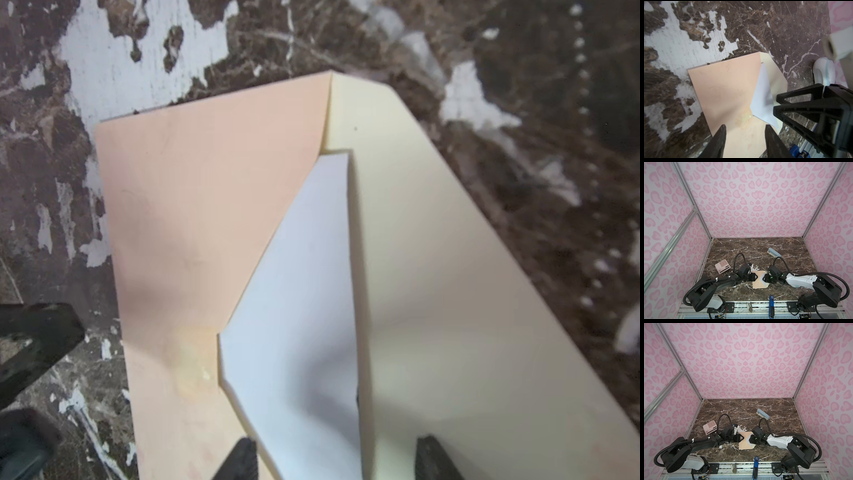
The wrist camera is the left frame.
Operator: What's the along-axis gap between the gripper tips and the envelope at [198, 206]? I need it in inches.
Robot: The envelope at [198, 206]: 2.1 inches.
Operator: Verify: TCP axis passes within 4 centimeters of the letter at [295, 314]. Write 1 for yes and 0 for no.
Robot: 1
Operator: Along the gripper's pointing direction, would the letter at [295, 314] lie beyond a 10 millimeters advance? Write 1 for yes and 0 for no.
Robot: 1
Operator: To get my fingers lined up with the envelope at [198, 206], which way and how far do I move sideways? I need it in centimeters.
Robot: It comes to 4.5 centimeters to the left.
